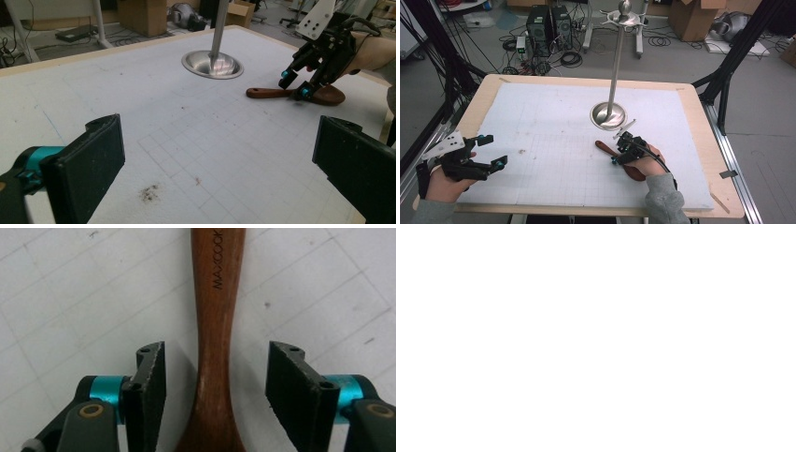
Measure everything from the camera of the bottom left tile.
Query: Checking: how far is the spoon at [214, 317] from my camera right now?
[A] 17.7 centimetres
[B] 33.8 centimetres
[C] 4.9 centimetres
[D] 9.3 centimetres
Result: D
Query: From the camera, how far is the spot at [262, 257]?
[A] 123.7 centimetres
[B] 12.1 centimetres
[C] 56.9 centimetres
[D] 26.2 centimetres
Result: B
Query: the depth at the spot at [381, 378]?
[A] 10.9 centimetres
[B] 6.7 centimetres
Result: A
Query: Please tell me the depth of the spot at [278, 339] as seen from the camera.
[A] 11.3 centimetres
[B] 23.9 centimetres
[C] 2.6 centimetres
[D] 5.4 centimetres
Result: A
